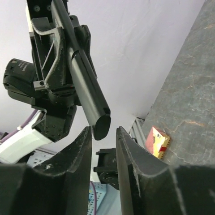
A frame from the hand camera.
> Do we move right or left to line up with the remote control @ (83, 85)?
Left.
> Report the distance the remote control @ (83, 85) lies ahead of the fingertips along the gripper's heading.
0.026 m.
